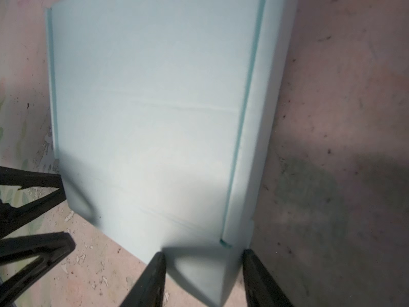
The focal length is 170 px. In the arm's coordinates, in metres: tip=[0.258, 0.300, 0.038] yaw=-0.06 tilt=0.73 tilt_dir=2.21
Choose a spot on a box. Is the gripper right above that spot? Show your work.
Box: pixel (150, 120)
Spot straight below the gripper: (199, 259)
Gap right in the image ≈ -0.014 m
Gap up in the image ≈ 0.068 m
Image right, in the arm's axes = (cos(yaw), sin(yaw)) = (cos(-0.06), sin(-0.06)) = (0.998, -0.060)
Image up, in the arm's axes = (-sin(yaw), cos(yaw)) = (0.060, 0.998)
Move = gap right × image right + gap up × image up = -0.014 × (0.998, -0.060) + 0.068 × (0.060, 0.998) = (-0.010, 0.069) m
Goal = tip + move = (0.258, 0.300) + (-0.010, 0.069) = (0.248, 0.369) m
Length of the move = √((-0.010)² + 0.069²) = 0.070 m
Lined up (within 0.02 m)? 0.070 ≥ 0.02, so no
